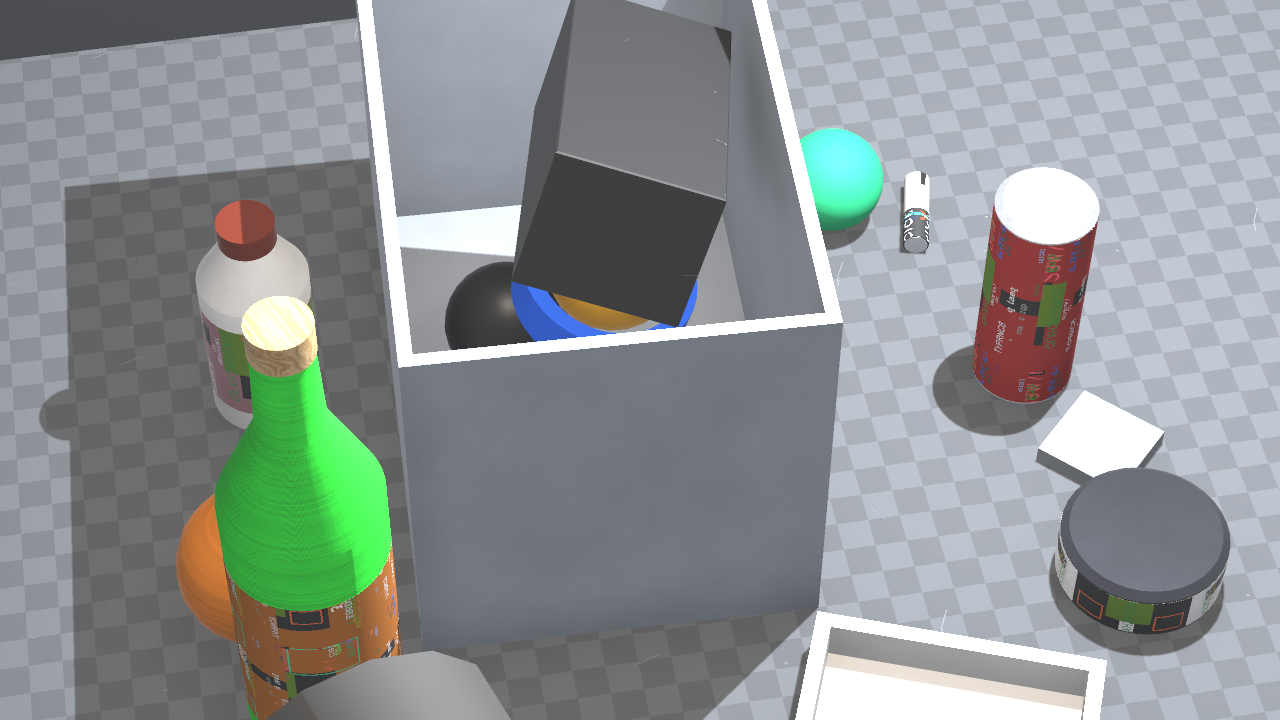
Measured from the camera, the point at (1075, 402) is 5.2 feet away.
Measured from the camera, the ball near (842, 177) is 5.4 feet away.
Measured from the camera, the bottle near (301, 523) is 4.3 feet away.
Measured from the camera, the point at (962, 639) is 4.9 feet away.
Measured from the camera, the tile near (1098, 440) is 5.2 feet away.
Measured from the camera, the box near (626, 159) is 4.6 feet away.
